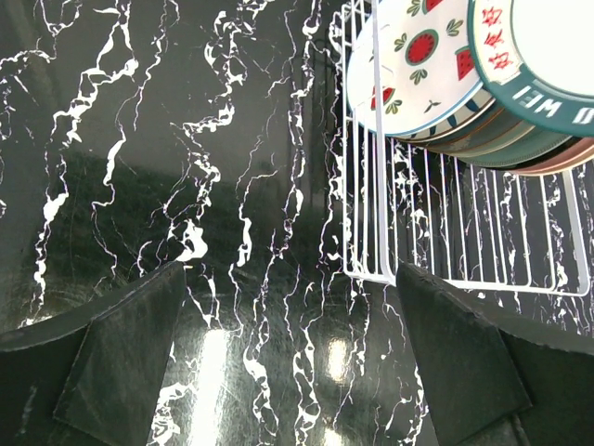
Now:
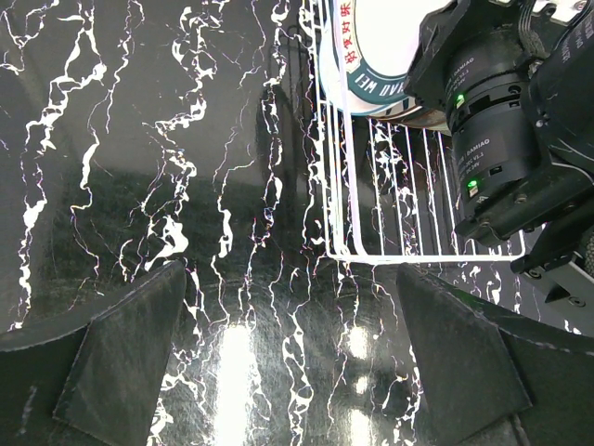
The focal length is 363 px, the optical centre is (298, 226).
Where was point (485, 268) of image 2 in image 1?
[490, 295]
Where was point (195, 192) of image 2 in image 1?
[217, 198]
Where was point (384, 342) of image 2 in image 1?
[391, 362]
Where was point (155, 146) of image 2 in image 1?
[181, 147]
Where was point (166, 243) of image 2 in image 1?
[185, 248]
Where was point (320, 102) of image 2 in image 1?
[346, 118]
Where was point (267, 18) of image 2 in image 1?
[299, 30]
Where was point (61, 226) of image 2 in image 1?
[81, 222]
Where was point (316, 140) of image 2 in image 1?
[339, 156]
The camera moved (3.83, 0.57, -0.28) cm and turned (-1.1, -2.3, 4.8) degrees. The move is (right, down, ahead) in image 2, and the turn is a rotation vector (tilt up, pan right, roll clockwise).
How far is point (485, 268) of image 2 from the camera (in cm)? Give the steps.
Same point in image 1: (490, 295)
Lens distortion: small
Without the rotation = (490, 295) rotated by (1.1, 2.3, -4.8) degrees = (513, 272)
Disparity in x = 513 - 485 = 28 px
Pixels from centre = 513 - 298 = 215 px
Depth = (focal length · move right - pixels from centre · move ahead) / disparity = (363 · 3.83 - 215 · (-0.28)) / 28 = (1390.29 - (-60.2)) / 28 = 1450.49 / 28 = 51.8 cm
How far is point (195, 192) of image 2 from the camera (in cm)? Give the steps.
Same point in image 1: (217, 198)
Lens distortion: small
Without the rotation = (217, 198) rotated by (1.1, 2.3, -4.8) degrees = (230, 197)
Disparity in x = 230 - 195 = 35 px
Pixels from centre = 230 - 298 = -68 px
Depth = (focal length · move right - pixels from centre · move ahead) / disparity = (363 · 3.83 - (-68) · (-0.28)) / 35 = (1390.29 - 19.04) / 35 = 1371.25 / 35 = 39.2 cm
